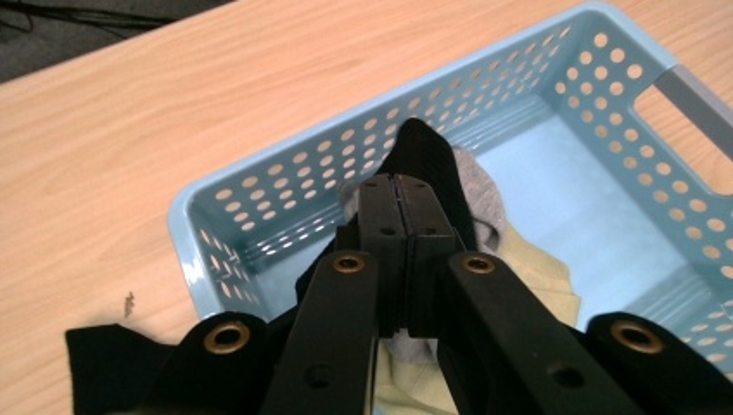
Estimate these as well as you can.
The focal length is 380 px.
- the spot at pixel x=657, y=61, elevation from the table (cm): 8.3
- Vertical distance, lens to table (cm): 25.7
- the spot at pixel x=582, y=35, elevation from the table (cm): 6.7
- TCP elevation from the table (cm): 15.2
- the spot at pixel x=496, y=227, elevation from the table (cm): 3.0
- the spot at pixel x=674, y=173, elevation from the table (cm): 4.3
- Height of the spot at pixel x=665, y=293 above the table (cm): 0.0
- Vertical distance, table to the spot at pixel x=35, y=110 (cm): 0.0
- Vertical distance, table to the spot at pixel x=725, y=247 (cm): 3.3
